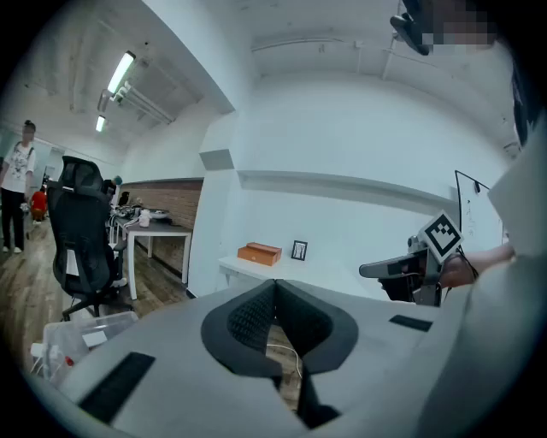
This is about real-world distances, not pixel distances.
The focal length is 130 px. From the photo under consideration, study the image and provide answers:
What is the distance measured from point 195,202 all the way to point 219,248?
0.90m

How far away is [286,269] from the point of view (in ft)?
2.49

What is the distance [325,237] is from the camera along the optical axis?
3.712ft

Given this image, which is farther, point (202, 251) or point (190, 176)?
point (190, 176)

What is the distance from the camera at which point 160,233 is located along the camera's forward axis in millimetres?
1126

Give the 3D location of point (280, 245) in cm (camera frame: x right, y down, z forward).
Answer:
(5.8, 26.7, 123.2)

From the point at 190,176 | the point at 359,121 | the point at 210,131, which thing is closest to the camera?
the point at 359,121

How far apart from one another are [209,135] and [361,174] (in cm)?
161.1

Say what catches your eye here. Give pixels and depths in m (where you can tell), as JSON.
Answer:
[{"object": "black office chair", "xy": [81, 240]}, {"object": "clear container", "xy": [81, 329]}, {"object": "orange box", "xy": [258, 254], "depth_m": 0.800}]

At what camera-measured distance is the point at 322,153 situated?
1.06 m

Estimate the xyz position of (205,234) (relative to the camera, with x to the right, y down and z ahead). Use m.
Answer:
(-0.732, 0.173, 1.267)

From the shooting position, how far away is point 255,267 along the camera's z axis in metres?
0.71

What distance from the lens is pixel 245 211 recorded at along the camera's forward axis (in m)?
1.38

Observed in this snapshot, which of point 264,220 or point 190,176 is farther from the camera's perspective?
point 190,176

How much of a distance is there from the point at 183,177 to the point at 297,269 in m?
1.91

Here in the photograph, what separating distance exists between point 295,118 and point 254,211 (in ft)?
3.65

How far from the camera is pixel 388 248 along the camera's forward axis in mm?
955

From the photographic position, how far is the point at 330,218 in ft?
3.75
